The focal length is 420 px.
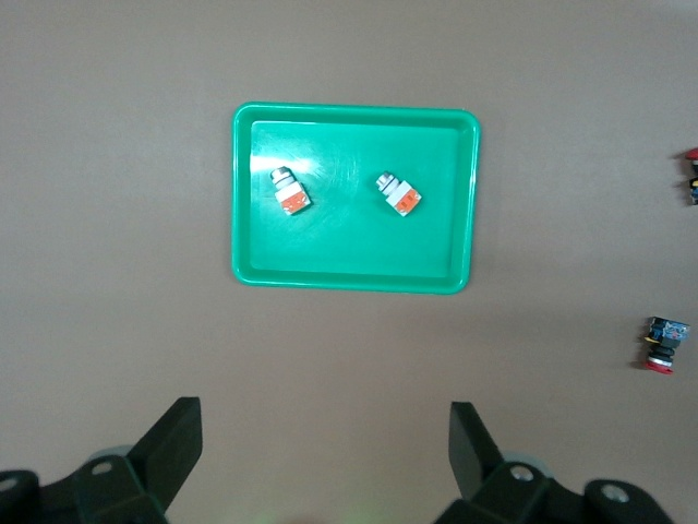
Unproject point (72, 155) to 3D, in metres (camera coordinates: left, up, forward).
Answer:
(0.403, 0.160, 0.603)

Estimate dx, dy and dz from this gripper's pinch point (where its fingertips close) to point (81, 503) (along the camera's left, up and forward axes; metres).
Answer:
(0.049, 0.010, -0.072)

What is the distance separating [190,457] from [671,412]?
0.77 m

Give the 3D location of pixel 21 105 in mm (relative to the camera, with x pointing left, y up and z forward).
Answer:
(468, 228, 593)

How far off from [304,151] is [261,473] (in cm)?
50.9

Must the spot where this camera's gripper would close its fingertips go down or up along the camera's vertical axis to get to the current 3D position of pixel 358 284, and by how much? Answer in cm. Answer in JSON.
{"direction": "up", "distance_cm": 3.7}

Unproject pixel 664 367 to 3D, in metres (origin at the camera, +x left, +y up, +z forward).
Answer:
(-0.463, -0.149, 0.622)

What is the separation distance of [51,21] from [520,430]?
2.969 feet

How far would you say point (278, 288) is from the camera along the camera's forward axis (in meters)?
0.63

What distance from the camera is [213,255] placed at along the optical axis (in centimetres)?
62.4

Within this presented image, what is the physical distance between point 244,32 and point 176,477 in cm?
59.7

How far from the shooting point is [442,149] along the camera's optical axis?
1.956 ft

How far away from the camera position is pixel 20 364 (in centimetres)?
65.2

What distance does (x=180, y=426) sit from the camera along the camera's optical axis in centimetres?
13.2

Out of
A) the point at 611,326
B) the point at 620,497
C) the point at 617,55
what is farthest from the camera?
the point at 611,326

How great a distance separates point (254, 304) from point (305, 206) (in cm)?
16.4

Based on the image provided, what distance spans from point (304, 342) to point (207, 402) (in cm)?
18.4

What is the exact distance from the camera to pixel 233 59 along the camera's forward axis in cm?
58.1

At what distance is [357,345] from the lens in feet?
2.11

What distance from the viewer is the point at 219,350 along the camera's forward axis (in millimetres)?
646

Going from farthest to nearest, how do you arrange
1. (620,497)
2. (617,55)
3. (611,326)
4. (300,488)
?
(300,488), (611,326), (617,55), (620,497)

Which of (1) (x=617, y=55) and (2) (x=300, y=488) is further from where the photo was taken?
(2) (x=300, y=488)

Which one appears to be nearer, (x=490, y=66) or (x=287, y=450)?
(x=490, y=66)

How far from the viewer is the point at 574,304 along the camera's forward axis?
2.067 ft

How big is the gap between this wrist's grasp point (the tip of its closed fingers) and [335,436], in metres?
0.54

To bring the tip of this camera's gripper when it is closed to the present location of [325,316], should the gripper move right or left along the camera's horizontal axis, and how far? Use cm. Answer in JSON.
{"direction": "left", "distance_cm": 3.0}

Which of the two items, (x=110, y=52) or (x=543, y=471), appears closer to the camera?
(x=110, y=52)
